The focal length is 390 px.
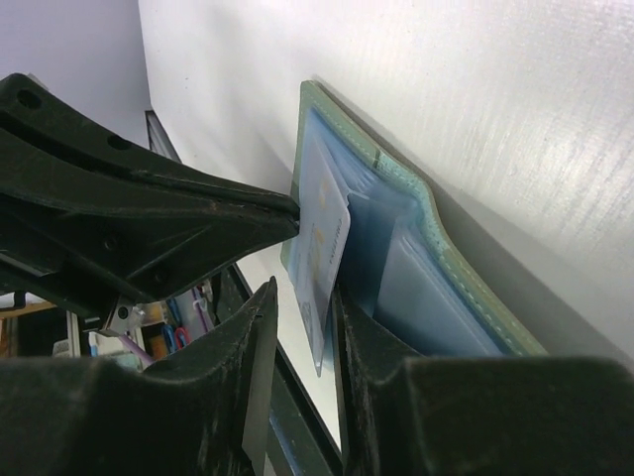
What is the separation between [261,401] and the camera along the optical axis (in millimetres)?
104

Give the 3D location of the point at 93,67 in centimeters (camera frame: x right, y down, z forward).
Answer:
(-33.1, -25.2, 56.2)

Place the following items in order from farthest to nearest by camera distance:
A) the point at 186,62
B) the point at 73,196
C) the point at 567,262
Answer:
the point at 186,62, the point at 73,196, the point at 567,262

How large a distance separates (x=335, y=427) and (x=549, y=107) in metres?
0.189

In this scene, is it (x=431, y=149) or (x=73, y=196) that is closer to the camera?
(x=431, y=149)

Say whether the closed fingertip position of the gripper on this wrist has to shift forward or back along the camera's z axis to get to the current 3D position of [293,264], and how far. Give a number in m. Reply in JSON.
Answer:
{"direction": "forward", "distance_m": 0.045}

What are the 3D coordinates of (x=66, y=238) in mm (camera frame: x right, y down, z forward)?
(-101, -1, 154)

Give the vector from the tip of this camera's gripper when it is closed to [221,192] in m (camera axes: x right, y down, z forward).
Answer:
(-0.036, -0.040, 0.019)

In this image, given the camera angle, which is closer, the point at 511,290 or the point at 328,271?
the point at 511,290

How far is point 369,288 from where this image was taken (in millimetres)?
133

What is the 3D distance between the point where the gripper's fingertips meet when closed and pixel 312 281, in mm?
19

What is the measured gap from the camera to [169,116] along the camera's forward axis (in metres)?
0.461

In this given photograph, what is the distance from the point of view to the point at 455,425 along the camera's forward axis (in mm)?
30

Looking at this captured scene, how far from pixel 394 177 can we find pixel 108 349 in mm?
2430

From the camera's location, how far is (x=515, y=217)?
3.56 inches

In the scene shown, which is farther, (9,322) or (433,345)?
(9,322)

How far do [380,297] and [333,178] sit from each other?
4.5cm

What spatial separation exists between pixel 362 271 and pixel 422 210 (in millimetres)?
37

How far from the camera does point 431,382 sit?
0.108 feet

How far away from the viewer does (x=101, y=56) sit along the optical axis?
558mm

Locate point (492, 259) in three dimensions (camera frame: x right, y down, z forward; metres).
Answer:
(0.044, 0.005, 0.098)

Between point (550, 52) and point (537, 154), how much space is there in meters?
0.020

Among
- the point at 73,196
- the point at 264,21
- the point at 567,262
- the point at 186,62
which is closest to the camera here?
the point at 567,262

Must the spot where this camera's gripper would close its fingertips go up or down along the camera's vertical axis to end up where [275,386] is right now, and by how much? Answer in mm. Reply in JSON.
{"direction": "down", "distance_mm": 93}

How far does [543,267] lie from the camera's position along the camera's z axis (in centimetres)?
8.7

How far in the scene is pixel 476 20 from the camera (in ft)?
0.292

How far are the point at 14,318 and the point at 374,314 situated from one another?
2.843m
